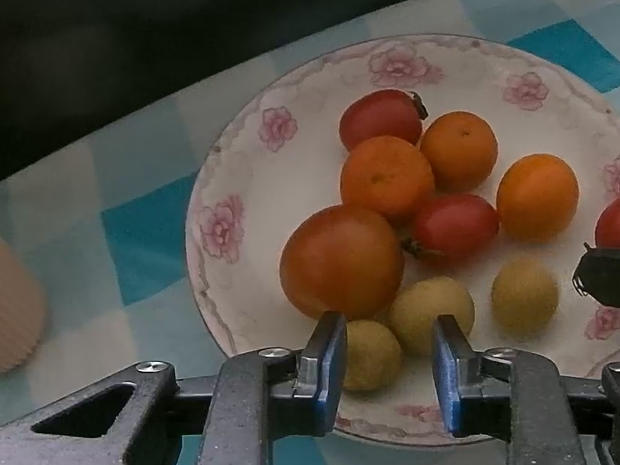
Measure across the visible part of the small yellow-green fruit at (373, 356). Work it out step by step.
True size ≈ 2.3 cm
Edges: (371, 393), (375, 321)
Size in the image = √((375 - 371)² + (393 - 321)²) = 72 px
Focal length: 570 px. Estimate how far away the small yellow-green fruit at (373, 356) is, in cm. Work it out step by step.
Distance from the camera = focal length × true size / size in the image = 570 × 2.3 / 72 = 18.2 cm
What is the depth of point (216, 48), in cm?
26.9
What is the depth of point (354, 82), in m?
0.247
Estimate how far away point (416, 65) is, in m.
0.251
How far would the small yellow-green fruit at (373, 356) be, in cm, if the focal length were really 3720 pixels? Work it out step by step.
Distance from the camera = focal length × true size / size in the image = 3720 × 2.3 / 72 = 118.8 cm
